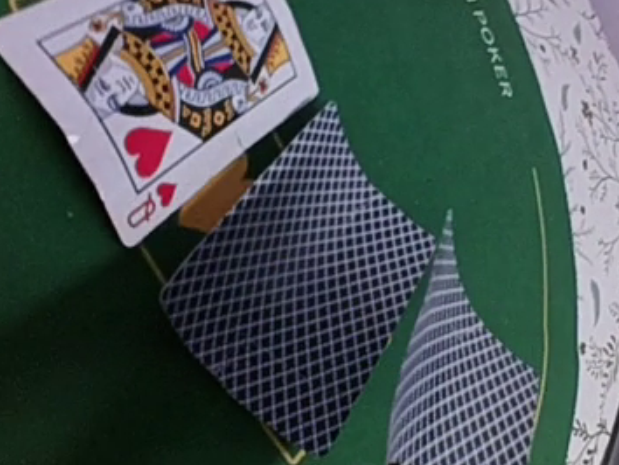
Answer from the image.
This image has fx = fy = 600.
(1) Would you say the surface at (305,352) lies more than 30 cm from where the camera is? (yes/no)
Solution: no
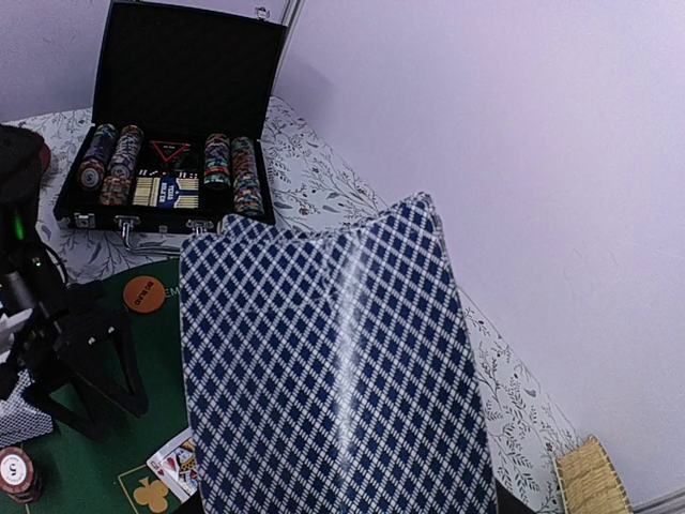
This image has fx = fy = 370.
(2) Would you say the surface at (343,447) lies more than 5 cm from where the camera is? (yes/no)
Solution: yes
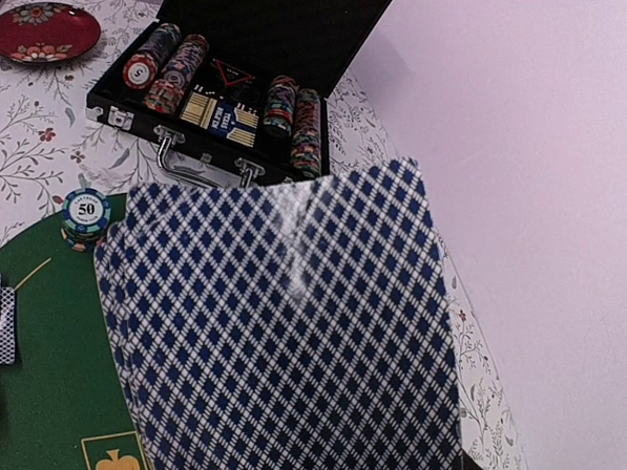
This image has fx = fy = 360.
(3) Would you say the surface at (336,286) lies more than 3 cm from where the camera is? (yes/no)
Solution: yes
